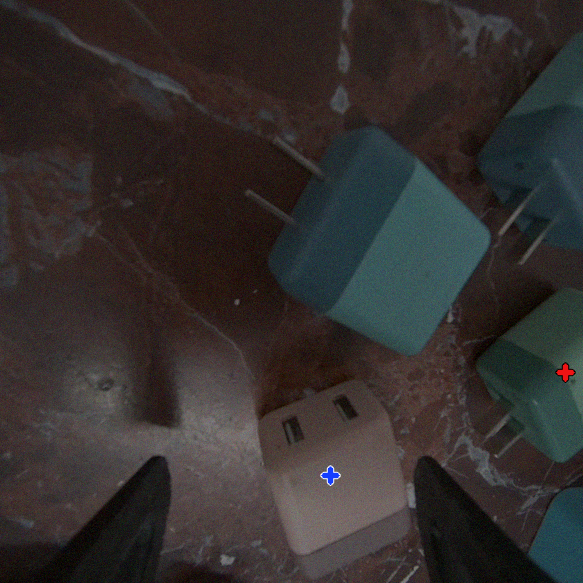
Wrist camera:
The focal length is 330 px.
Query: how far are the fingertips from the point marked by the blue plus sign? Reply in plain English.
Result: Around 11 millimeters to the point marked by the blue plus sign.
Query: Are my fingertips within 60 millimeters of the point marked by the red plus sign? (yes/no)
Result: no
